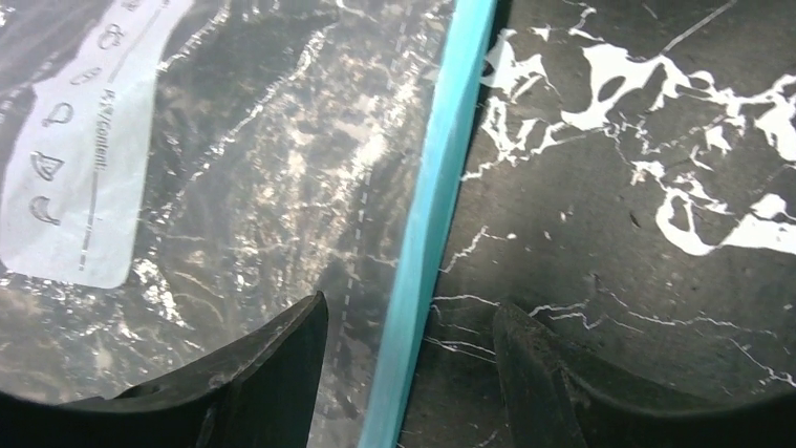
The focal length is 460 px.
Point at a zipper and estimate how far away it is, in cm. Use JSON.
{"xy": [432, 231], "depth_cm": 15.4}
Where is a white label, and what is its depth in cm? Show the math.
Pixel: (72, 178)
Endpoints: (28, 118), (148, 147)
Span in pixels = sqrt((148 - 28)^2 + (147 - 118)^2) = 123 px
Real span ≈ 3.9 cm
Depth = focal length * real span / span in pixels = 460 * 3.9 / 123 = 14.6 cm
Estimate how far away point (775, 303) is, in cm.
13.5
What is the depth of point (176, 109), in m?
0.18
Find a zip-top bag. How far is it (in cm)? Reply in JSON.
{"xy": [281, 178], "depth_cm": 17.0}
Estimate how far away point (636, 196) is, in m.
0.14
